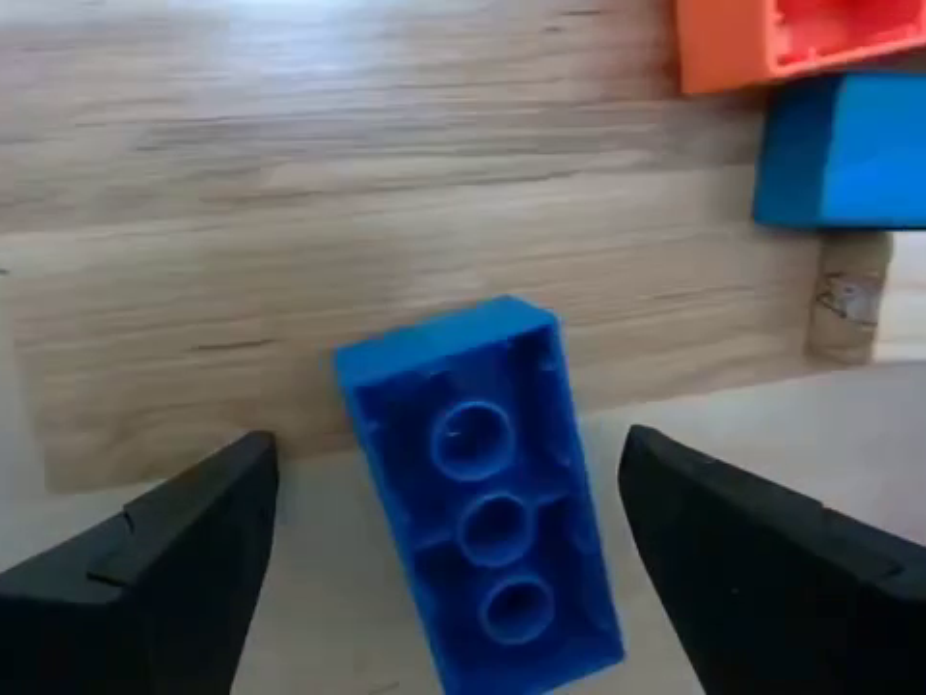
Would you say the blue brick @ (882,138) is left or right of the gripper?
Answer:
right
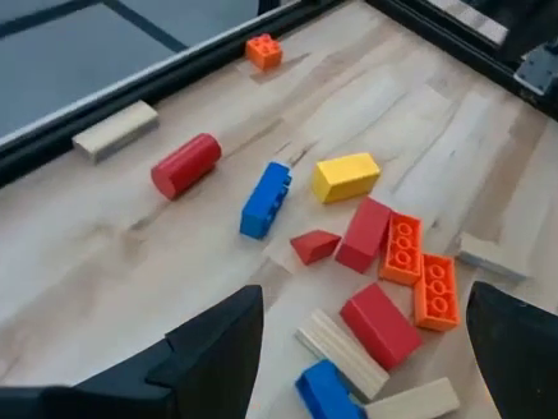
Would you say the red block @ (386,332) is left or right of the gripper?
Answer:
right
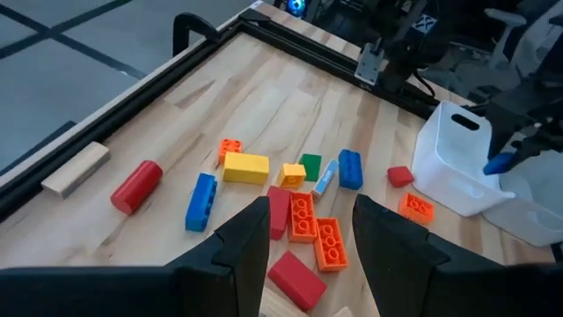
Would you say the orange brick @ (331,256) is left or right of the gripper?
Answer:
right
